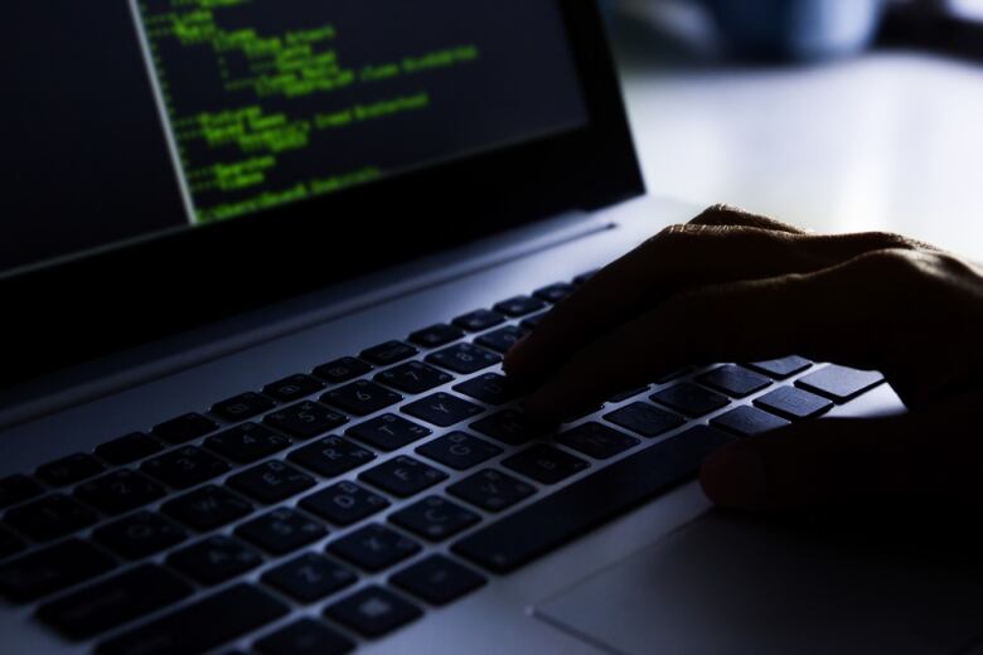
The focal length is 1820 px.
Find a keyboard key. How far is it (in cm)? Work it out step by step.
Pixel: (589, 501)
Endpoints: (470, 559), (725, 436)
Apparent span = sqrt((725 - 470)^2 + (559 - 436)^2) = 283 px
True span: about 7.8 cm
Distance from the camera = focal length * true span / apparent span = 1820 * 7.8 / 283 = 50.2 cm
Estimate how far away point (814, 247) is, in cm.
58.1
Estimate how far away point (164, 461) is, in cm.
51.8
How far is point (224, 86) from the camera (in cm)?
61.2
